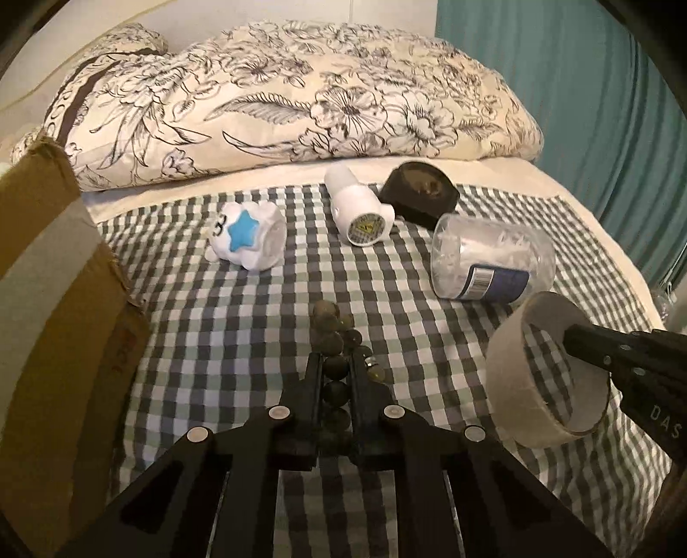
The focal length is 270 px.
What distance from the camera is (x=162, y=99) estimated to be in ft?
0.779

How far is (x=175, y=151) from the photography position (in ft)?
0.875

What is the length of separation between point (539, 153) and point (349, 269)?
2.133ft

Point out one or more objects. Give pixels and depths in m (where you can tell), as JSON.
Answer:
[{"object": "blue star", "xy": [251, 235], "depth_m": 0.174}, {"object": "black holder", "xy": [418, 193], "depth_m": 0.231}, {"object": "cardboard box", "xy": [46, 301]}, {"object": "floral pillow", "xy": [278, 102], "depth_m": 0.280}, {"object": "teal curtain", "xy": [603, 107]}]

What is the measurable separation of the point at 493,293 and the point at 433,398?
0.081 metres

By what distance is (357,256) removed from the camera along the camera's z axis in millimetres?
217

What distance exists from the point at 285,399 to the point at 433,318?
124 millimetres

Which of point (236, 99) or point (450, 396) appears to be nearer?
point (450, 396)

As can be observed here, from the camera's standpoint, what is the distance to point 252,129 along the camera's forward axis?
0.932 ft

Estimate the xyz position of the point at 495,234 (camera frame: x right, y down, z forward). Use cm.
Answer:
(10.6, -3.2, 16.2)

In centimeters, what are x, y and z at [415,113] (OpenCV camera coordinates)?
(10.7, -24.4, 32.6)

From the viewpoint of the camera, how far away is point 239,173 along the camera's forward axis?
320 mm

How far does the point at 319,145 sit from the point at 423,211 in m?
0.177

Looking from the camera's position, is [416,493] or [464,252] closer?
[416,493]

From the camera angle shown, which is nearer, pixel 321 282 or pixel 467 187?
pixel 321 282

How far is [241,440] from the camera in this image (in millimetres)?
62

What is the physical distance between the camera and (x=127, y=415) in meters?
0.108

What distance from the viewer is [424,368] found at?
0.151m
